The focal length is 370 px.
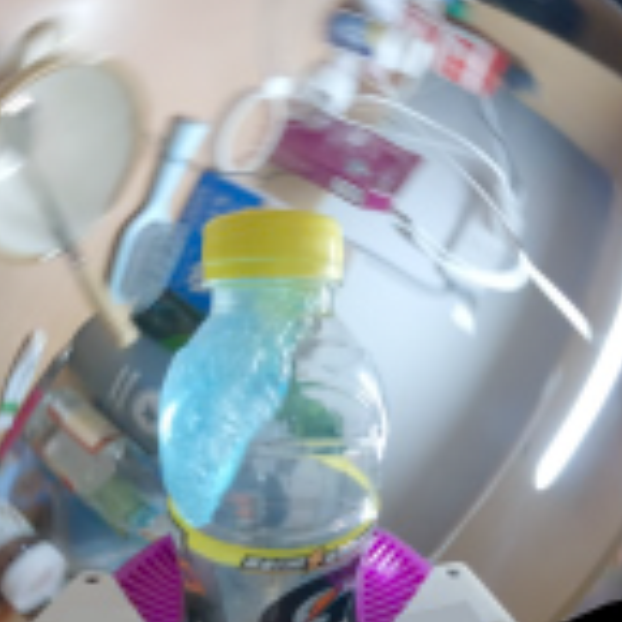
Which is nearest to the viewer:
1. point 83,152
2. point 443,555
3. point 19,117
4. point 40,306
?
point 19,117

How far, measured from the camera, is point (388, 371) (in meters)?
0.57

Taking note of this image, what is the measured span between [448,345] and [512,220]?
0.23 m

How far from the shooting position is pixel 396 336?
573 mm

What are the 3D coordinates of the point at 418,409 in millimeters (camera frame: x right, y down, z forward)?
(171, 149, 557)

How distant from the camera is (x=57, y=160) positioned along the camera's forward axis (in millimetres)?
153

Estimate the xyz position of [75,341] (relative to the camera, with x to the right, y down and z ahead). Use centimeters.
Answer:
(-21.3, 2.0, 29.2)

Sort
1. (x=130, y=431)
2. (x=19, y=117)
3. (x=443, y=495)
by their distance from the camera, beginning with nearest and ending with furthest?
(x=19, y=117)
(x=130, y=431)
(x=443, y=495)

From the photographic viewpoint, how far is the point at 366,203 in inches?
15.50

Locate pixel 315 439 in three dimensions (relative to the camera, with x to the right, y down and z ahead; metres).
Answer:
(0.001, 0.026, 0.072)

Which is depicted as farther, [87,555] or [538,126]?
[538,126]

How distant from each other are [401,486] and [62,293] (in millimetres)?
545

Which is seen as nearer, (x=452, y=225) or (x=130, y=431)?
(x=130, y=431)

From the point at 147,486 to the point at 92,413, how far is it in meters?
0.09

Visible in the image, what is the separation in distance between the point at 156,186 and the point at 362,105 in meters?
0.34

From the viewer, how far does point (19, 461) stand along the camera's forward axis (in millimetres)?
256

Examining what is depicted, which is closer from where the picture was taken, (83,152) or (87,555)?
(83,152)

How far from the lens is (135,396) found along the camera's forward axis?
27.8 cm

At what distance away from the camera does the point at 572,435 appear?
263mm

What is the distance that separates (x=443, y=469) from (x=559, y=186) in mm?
557

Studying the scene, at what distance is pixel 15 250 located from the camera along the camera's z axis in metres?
0.12

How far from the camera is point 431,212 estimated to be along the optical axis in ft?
1.90

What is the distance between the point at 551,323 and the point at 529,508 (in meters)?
0.34
